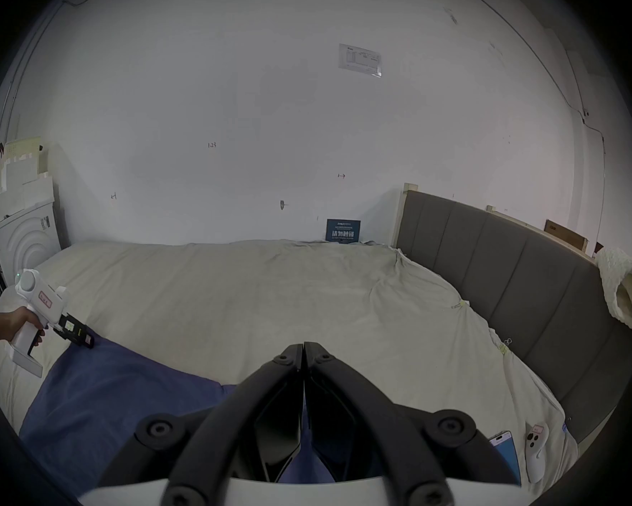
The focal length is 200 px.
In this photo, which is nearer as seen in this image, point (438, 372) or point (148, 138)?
point (438, 372)

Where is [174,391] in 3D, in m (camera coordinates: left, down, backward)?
(0.228, 0.225, -0.226)

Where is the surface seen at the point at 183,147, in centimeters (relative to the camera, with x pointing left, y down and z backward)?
(61.5, -50.0, -73.7)

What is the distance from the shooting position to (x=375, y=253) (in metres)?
0.854

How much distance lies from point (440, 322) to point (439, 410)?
249 mm

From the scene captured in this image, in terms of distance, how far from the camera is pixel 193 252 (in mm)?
761

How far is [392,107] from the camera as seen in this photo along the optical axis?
81.6 centimetres

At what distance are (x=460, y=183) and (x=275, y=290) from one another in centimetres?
124.5

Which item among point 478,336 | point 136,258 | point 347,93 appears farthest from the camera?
point 347,93

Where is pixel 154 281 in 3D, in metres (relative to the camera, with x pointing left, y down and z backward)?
(0.523, 0.091, -0.521)

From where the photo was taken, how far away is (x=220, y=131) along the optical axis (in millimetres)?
749

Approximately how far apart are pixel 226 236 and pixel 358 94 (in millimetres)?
952

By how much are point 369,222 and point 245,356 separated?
88.7 cm

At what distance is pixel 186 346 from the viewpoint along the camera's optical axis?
0.332 meters

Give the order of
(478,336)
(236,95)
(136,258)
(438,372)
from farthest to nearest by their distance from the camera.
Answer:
(236,95) > (136,258) > (478,336) > (438,372)

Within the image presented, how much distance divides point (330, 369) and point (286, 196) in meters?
0.913

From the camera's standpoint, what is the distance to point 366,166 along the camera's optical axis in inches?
36.35

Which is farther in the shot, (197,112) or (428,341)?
(197,112)

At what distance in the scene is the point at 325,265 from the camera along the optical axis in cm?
73.6

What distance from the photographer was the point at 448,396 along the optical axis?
261 mm

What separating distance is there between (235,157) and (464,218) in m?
0.941

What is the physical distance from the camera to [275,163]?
0.856 meters
